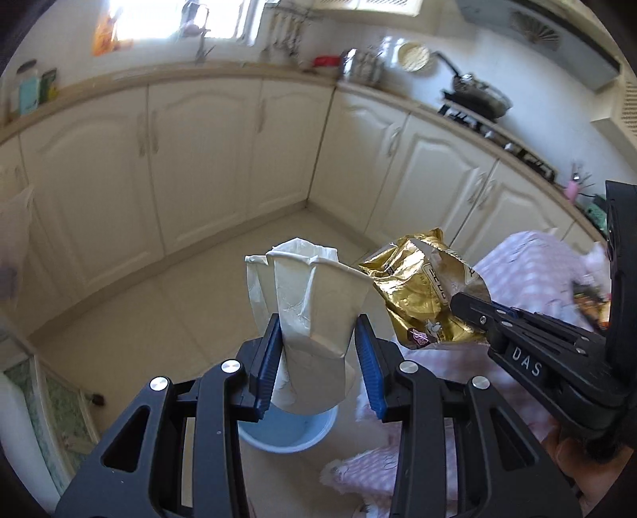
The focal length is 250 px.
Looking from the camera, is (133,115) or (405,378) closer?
(405,378)

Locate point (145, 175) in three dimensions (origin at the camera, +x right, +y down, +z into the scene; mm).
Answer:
(-551, -266, 613)

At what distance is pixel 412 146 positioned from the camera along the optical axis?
89.8 centimetres

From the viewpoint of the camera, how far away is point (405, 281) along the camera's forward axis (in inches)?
7.06

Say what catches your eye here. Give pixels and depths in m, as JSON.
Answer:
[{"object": "light blue bin", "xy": [287, 432], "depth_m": 0.558}, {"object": "crumpled white paper cup", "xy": [311, 302], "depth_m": 0.106}, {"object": "gold bag", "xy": [426, 294], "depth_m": 0.167}]

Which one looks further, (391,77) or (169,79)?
(391,77)

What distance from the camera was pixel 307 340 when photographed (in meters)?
0.106

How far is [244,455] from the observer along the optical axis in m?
0.507

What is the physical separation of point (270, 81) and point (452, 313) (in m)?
0.951

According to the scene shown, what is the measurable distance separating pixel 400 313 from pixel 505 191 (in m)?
0.898

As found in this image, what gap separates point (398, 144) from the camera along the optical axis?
933 mm

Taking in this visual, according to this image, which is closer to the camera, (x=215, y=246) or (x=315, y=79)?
(x=315, y=79)

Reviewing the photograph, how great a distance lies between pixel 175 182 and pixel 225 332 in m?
0.557

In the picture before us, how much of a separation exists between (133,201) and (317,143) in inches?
36.10

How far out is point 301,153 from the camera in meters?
1.134

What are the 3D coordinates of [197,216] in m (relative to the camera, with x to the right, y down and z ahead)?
(-0.483, -0.172, 0.892)

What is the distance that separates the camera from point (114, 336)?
2.066 feet

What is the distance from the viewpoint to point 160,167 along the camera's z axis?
64.0 cm
